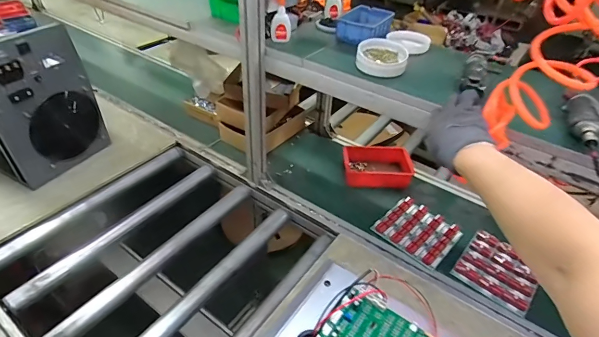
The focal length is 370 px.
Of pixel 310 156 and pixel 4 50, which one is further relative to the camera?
pixel 310 156

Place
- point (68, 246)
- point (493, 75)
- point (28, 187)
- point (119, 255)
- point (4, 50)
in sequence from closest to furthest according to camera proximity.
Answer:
point (493, 75)
point (4, 50)
point (28, 187)
point (119, 255)
point (68, 246)

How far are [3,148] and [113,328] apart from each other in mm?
737

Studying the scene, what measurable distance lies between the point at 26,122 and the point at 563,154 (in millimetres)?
1166

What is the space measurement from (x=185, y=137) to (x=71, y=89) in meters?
0.336

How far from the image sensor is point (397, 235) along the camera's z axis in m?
0.927

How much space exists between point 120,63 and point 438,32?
5.621 ft

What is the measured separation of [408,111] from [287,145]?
571 mm

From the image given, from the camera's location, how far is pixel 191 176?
107.1 cm

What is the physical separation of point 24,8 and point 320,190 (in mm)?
1968

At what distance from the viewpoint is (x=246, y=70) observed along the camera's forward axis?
0.850 metres

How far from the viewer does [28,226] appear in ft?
2.977

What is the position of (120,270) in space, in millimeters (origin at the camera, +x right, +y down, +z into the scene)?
(-534, 304, 1093)

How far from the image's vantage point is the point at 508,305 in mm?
797

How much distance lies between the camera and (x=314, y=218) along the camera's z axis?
3.247 ft

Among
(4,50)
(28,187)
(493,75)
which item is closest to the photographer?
(493,75)

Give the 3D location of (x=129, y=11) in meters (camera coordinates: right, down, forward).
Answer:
(-0.502, -0.462, 1.079)

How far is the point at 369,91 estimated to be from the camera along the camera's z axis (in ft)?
2.434

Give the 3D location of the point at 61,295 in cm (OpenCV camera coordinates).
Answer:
(-84.9, 45.1, 130.3)

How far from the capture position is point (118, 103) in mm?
1367

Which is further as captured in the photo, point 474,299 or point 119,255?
point 119,255

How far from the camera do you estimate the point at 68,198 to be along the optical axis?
997 millimetres

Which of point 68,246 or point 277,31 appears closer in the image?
point 277,31
